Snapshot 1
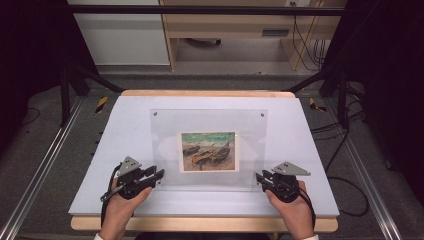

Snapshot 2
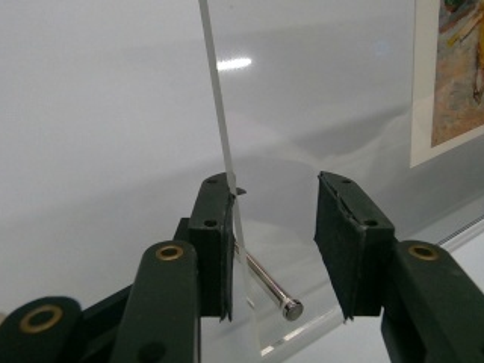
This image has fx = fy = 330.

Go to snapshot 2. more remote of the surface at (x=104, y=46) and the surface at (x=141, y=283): The surface at (x=104, y=46).
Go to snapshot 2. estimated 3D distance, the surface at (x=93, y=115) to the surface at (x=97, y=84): 3.1 cm.
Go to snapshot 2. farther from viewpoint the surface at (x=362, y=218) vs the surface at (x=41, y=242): The surface at (x=41, y=242).
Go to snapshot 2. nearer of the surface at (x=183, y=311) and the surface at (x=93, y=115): The surface at (x=183, y=311).
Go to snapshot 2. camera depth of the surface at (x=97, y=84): 22.0 cm.
